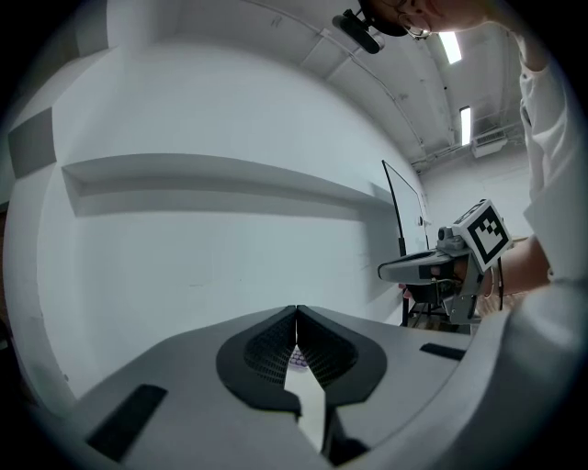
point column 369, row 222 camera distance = 113.7 cm
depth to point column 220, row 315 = 46.3 cm
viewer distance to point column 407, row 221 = 89.6 cm
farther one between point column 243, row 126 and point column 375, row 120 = point column 375, row 120
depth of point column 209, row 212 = 50.6 cm
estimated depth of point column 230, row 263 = 52.3 cm
